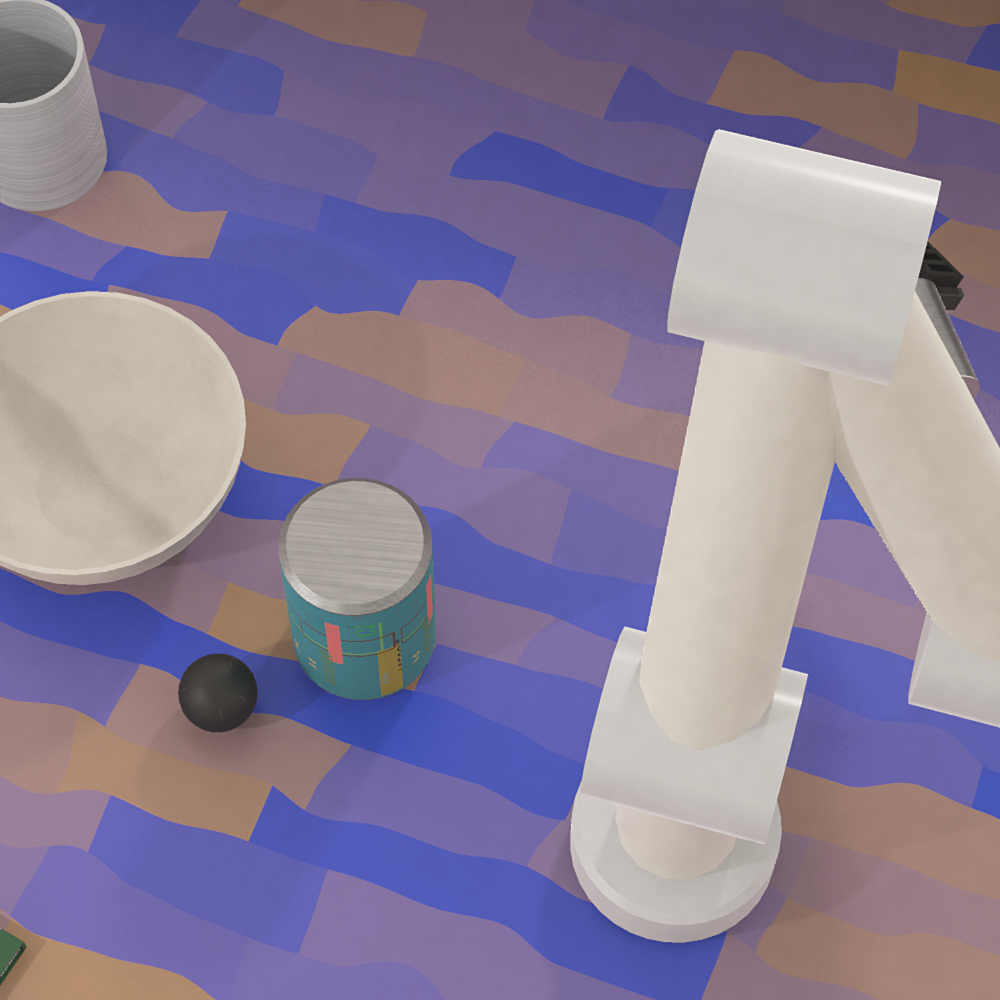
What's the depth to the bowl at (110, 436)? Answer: 4.4 feet.
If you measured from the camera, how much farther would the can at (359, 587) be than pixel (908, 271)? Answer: 1.0 feet.
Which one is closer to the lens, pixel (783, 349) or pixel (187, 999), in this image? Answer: Pixel (783, 349).
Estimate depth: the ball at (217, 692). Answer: 4.0 feet.
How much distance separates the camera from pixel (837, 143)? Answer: 4.7 feet.
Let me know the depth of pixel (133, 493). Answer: 4.3 feet.
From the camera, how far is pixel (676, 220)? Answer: 4.6 feet.
